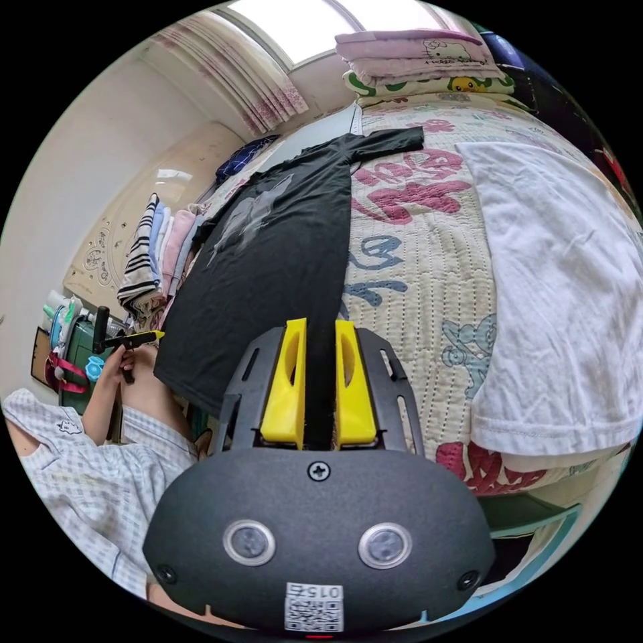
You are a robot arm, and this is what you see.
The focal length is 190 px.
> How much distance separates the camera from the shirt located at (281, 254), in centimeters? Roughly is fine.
26 centimeters
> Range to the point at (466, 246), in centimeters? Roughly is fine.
15 centimeters
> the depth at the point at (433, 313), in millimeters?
150 millimeters
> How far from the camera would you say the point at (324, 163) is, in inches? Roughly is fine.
13 inches
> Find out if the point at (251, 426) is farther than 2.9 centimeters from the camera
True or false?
True
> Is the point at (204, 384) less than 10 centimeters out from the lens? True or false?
False
